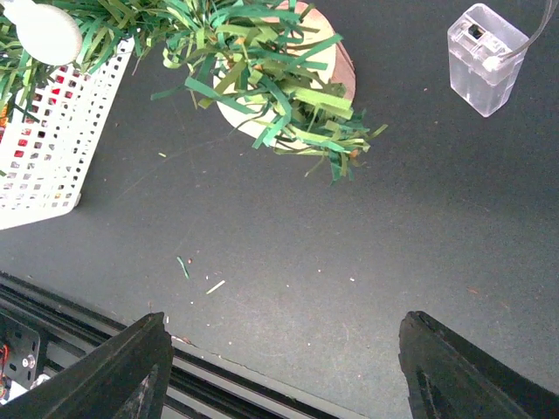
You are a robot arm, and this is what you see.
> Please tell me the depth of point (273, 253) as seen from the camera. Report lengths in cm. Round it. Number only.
28
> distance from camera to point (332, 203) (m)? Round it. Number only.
0.26
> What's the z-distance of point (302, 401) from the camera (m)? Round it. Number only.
0.26
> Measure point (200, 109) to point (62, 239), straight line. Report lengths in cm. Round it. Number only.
24
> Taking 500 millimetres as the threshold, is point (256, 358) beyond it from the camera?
No.
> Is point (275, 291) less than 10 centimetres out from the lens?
No.
